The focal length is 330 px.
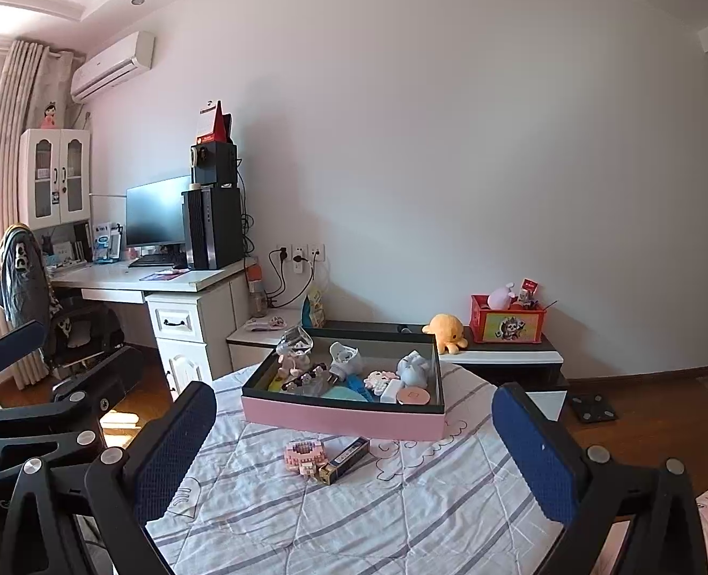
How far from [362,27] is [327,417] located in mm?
1735

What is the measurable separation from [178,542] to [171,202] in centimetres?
166.7

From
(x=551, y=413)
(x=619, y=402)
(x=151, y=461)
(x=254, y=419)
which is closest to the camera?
(x=151, y=461)

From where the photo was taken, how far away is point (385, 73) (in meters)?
1.348

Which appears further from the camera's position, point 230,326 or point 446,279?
point 446,279

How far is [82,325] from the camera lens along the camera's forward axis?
132.9 cm

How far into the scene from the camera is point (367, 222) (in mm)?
1533

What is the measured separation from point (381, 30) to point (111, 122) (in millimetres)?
1880

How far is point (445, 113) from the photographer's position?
4.437 ft

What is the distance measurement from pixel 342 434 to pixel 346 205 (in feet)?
4.140

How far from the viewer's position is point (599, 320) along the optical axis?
1.436m

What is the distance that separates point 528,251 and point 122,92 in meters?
2.727

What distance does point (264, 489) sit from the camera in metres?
0.310

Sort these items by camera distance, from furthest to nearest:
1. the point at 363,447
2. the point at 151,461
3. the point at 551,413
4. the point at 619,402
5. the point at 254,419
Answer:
the point at 619,402 → the point at 551,413 → the point at 254,419 → the point at 363,447 → the point at 151,461

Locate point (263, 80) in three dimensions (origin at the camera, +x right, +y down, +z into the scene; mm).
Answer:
(-472, -1085, 1439)

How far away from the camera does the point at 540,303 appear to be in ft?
4.857

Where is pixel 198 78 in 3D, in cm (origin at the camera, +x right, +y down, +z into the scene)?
(-89.6, -121.8, 148.2)

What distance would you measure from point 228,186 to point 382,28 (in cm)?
111.7

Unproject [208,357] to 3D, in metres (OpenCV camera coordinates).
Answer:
(-0.600, 0.287, 1.255)

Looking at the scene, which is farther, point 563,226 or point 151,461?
point 563,226

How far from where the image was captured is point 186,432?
0.084 m

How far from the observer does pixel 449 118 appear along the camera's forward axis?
1354 millimetres

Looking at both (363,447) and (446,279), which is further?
(446,279)
